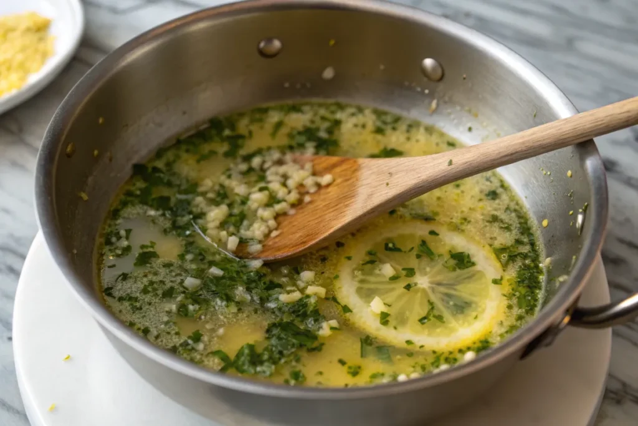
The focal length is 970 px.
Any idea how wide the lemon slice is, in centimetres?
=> Roughly 6.0 centimetres.
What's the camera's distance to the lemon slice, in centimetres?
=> The lemon slice sits about 35.2 centimetres away.
